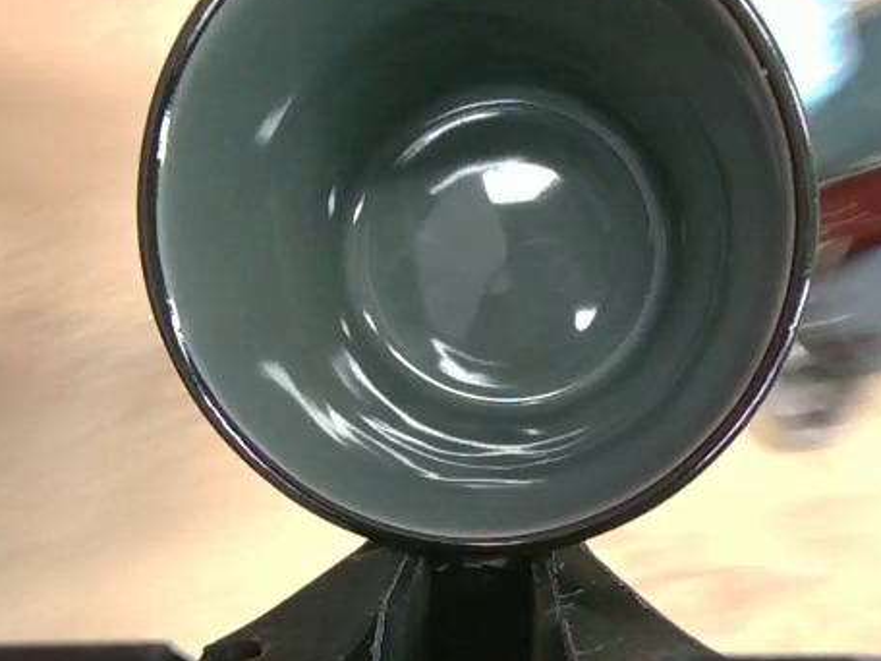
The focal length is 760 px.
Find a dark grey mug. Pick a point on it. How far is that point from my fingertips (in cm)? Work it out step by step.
Where the fingertips would meet: at (488, 505), depth ~ 14.8 cm
Dark grey mug: at (482, 200), depth ~ 13.8 cm
Forward = object depth - fingertip depth = 13.8 - 14.8 = -1.0 cm
Right of the fingertips ~ -0.1 cm
Down from the fingertips ~ -5.7 cm
Straight-line distance = sqrt(forward**2 + right**2 + down**2) = sqrt((-1.0)**2 + (-0.1)**2 + (-5.7)**2) = 5.8 cm
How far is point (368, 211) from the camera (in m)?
0.137
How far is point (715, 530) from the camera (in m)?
0.399
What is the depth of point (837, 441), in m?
0.453
